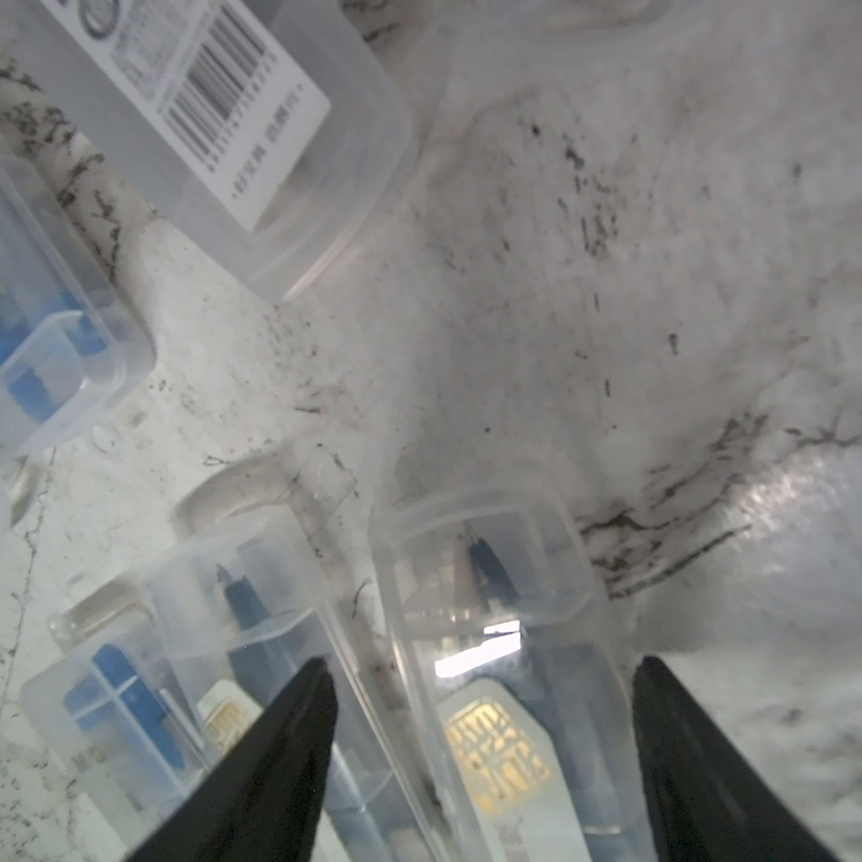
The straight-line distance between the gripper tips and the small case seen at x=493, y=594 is 2 cm.
